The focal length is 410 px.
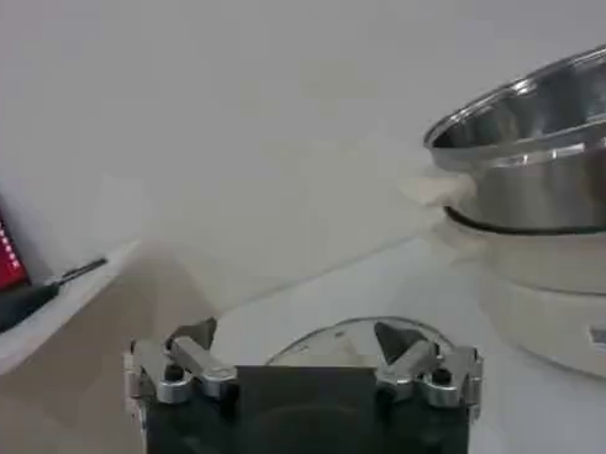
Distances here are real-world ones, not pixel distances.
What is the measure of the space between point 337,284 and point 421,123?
305 millimetres

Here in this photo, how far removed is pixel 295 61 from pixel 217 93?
5.47 inches

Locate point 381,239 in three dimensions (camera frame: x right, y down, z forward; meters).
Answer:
(0.144, 0.024, 0.759)

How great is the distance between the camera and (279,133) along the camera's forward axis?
2.287 ft

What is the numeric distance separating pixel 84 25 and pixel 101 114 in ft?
0.465

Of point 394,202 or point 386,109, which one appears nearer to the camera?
point 386,109

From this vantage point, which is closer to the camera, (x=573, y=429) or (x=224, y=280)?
(x=573, y=429)

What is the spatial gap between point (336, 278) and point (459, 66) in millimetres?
402

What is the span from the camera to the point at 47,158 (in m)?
0.713

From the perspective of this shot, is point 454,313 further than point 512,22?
No

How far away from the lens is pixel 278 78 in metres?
0.666

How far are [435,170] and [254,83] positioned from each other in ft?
1.322

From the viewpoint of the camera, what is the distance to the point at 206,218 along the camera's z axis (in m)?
0.750

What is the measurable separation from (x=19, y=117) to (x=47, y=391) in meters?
0.617

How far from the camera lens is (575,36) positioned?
63.4 centimetres

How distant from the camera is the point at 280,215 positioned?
2.451 feet

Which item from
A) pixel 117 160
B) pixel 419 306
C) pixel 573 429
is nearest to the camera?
pixel 573 429

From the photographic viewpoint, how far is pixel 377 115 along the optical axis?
2.246 feet

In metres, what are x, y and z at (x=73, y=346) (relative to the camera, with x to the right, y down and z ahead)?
(-0.500, 0.259, 0.850)

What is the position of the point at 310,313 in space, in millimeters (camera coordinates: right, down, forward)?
(11, 142, 669)

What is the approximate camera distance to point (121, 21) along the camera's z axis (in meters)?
0.640

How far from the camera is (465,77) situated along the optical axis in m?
0.660

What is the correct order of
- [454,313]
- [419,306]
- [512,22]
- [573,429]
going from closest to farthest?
[573,429], [454,313], [419,306], [512,22]
